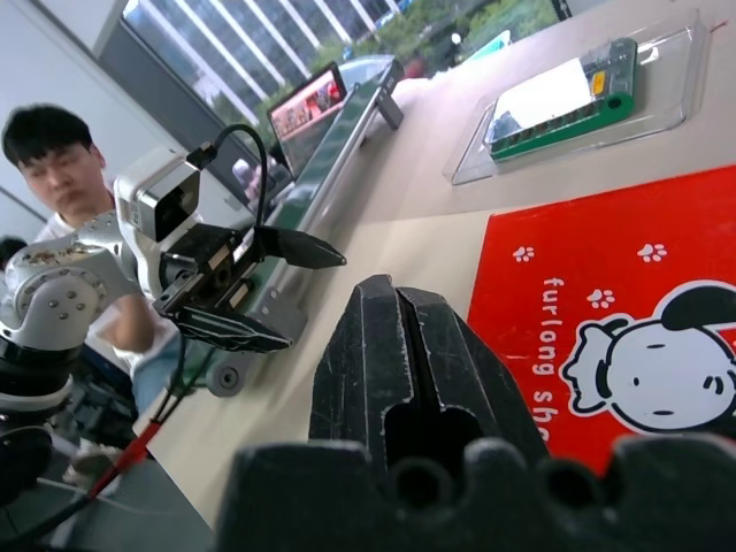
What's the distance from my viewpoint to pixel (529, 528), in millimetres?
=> 49 millimetres
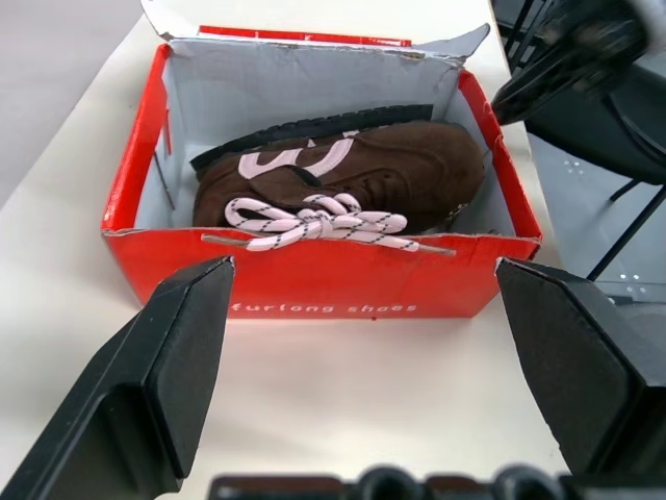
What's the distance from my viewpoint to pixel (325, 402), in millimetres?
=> 212 millimetres
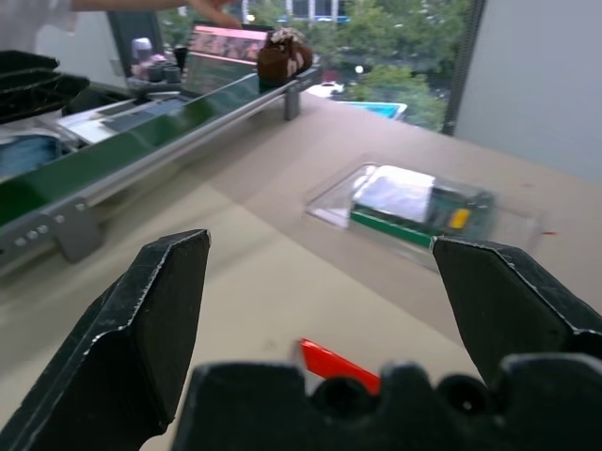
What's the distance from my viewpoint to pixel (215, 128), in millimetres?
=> 538 millimetres
